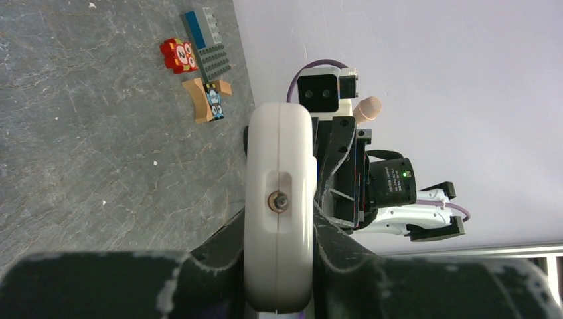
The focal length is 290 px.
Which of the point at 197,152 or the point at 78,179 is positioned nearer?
the point at 78,179

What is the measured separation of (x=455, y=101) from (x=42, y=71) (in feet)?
2.786

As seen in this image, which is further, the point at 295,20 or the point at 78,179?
the point at 295,20

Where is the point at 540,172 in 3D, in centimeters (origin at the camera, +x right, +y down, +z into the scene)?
(67.1, 3.4, 74.5)

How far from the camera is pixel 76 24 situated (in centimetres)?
31.1

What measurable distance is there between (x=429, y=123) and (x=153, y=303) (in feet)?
2.858

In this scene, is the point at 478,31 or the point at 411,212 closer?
the point at 411,212

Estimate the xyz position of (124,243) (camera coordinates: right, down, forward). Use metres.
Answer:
(-0.186, 0.097, 0.327)

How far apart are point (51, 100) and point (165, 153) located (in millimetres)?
163

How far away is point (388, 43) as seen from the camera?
2.554ft

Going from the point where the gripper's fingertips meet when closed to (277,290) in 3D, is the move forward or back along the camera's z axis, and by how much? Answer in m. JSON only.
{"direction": "back", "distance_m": 0.082}

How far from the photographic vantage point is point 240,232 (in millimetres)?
91

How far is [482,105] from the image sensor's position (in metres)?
0.750

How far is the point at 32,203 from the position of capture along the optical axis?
244mm

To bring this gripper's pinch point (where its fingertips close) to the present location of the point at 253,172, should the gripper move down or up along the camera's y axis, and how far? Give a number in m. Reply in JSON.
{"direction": "up", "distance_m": 0.017}

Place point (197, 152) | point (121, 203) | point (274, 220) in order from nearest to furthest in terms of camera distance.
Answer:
point (274, 220) < point (121, 203) < point (197, 152)

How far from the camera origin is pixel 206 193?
0.513m

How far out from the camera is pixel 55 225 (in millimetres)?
259

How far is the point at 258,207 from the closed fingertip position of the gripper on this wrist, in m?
0.083

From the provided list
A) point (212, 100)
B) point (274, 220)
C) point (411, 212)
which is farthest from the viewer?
point (212, 100)

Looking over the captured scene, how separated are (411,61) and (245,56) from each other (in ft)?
1.564

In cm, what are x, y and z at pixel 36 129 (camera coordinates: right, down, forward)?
(-22.6, -2.7, 25.6)

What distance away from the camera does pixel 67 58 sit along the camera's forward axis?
0.295 metres

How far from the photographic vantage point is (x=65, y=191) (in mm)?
272

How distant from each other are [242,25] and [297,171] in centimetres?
89.7

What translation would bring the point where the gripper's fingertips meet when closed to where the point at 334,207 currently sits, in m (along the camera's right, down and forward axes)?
(0.043, 0.020, 0.093)
